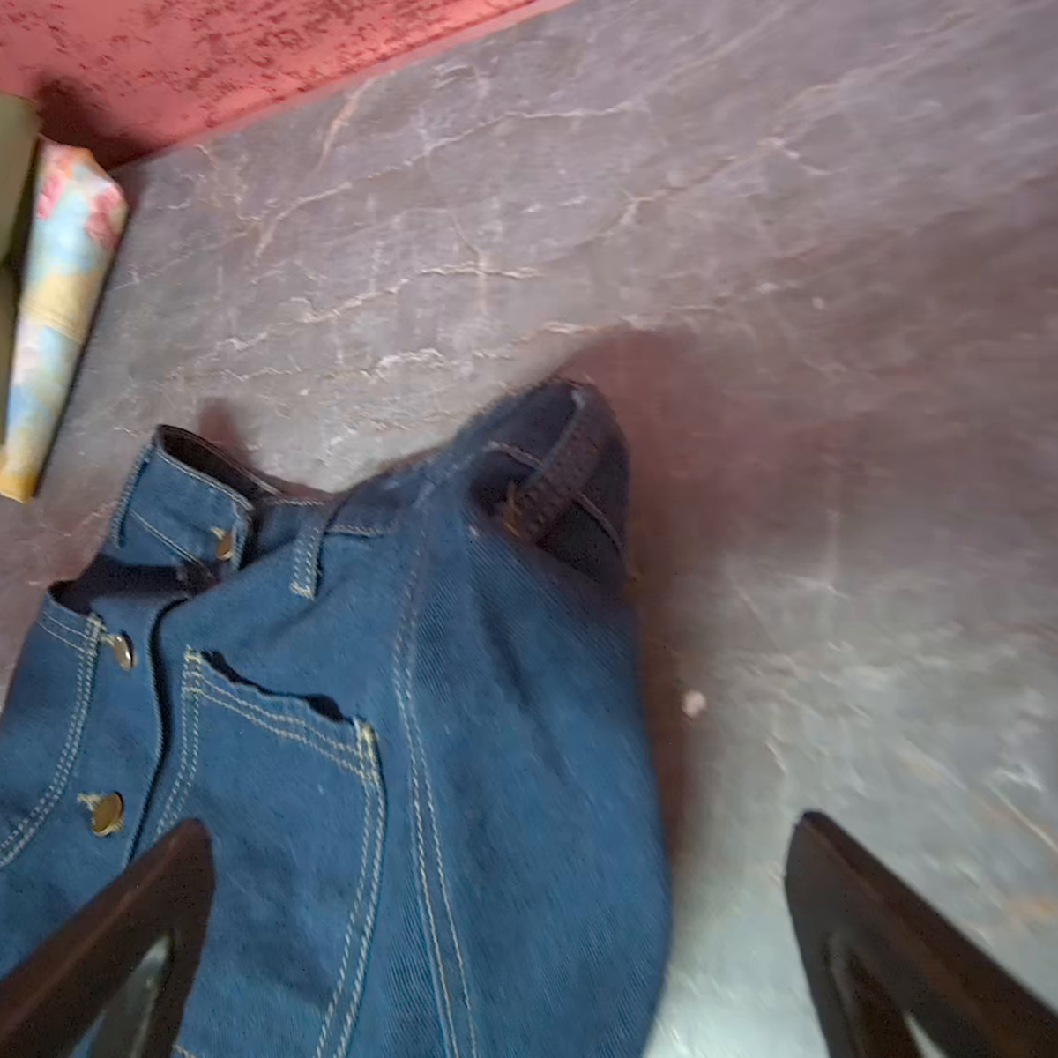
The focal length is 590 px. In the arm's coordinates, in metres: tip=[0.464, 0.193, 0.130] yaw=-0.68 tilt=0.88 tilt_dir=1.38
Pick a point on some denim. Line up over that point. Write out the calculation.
Denim: at (375, 703)
Spot straight below the gripper: (624, 802)
Offset right in the picture ≈ -0.078 m
Offset up in the picture ≈ 0.022 m
Picture right, in the arm's axes = (cos(yaw), sin(yaw)) = (cos(-0.68), sin(-0.68)) = (0.778, -0.629)
Picture up, in the arm's axes = (-sin(yaw), cos(yaw)) = (0.629, 0.778)
Move = offset right × picture right + offset up × picture up = -0.078 × (0.778, -0.629) + 0.022 × (0.629, 0.778) = (-0.047, 0.066) m
Target = tip + move = (0.464, 0.193) + (-0.047, 0.066) = (0.417, 0.259) m
Distance to move = √((-0.047)² + 0.066²) = 0.081 m
Lined up before the move (within 0.02 m)? 0.081 ≥ 0.02, so no
